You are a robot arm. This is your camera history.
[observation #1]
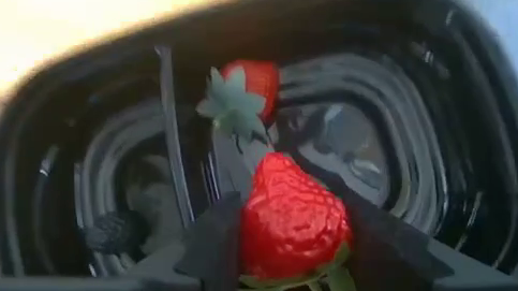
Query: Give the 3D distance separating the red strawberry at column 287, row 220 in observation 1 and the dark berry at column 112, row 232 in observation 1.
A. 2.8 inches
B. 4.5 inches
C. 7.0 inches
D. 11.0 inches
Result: B
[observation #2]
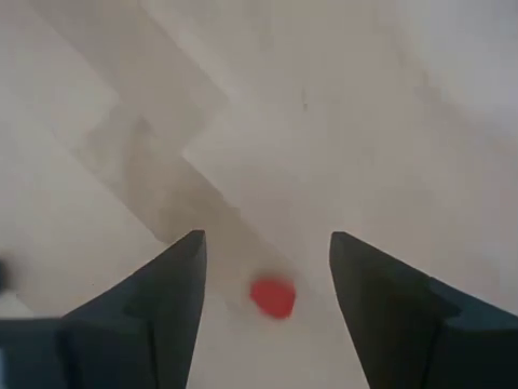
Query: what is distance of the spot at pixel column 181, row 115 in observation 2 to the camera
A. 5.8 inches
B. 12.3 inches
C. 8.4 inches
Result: C
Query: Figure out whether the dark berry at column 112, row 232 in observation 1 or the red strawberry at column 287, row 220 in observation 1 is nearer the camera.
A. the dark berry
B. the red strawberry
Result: B
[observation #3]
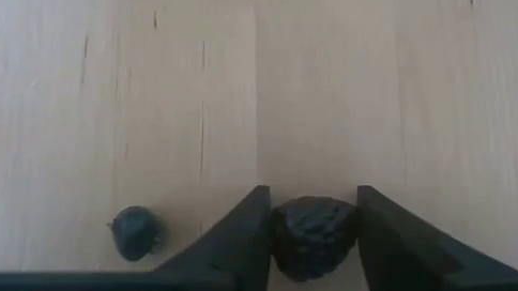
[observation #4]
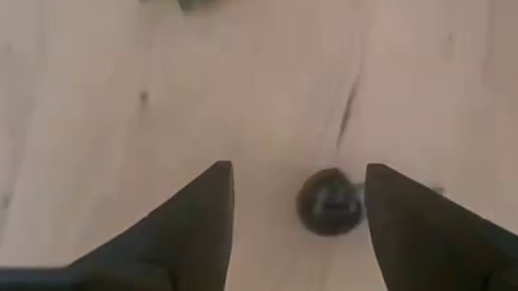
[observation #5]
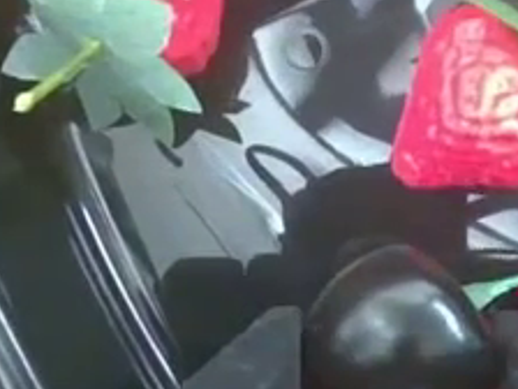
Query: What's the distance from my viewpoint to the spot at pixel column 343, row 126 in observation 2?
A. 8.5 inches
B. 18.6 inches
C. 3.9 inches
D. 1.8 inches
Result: A
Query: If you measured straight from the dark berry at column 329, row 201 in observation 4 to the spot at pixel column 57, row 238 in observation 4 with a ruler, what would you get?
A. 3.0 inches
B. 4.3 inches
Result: B
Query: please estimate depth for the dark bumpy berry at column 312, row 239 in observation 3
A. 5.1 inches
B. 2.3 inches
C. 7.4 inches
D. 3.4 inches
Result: D
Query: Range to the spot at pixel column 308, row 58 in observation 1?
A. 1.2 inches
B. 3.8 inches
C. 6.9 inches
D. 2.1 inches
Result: C
